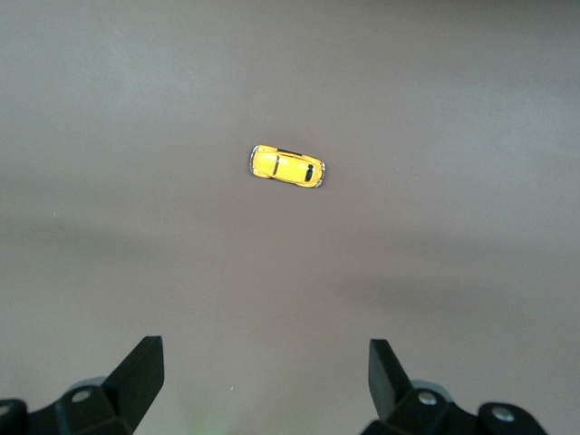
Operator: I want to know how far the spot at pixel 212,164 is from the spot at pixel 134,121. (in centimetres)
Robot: Roughly 13.4 centimetres.
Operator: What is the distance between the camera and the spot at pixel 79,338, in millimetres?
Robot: Maybe 617 millimetres.
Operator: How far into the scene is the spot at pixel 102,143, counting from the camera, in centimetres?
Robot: It's about 54.1 centimetres away.
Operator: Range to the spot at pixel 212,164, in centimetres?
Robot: Looks like 54.6 centimetres.
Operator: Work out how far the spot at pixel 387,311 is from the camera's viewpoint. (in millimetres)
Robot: 594 millimetres from the camera.
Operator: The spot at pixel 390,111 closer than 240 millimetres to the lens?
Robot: No.
